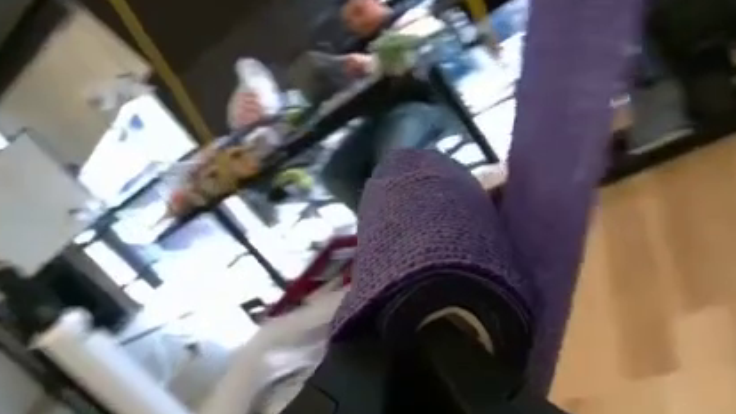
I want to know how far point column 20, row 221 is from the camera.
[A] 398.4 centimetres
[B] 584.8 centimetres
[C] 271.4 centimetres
A
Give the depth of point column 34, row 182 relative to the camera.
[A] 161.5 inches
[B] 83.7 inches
A
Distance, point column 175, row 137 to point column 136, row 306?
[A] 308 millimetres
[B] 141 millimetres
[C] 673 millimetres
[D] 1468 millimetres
D
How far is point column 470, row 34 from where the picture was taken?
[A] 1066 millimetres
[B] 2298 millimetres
A
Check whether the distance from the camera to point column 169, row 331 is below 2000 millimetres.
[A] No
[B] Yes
A
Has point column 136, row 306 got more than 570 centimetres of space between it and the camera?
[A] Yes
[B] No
B
